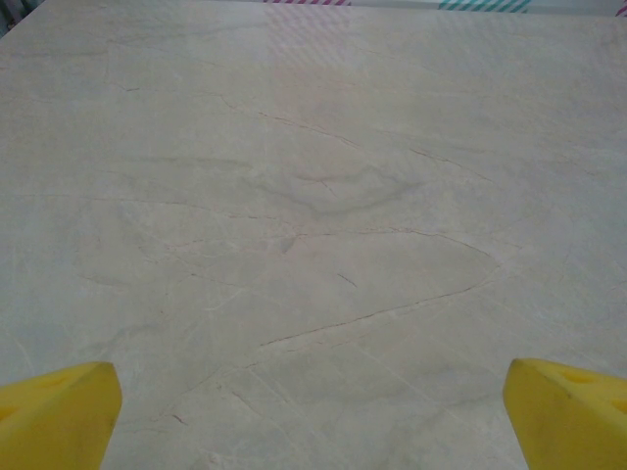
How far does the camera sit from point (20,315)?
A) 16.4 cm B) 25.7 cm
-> A
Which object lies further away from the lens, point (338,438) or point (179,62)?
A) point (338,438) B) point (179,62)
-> B
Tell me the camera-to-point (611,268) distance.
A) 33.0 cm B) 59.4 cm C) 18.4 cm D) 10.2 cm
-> C
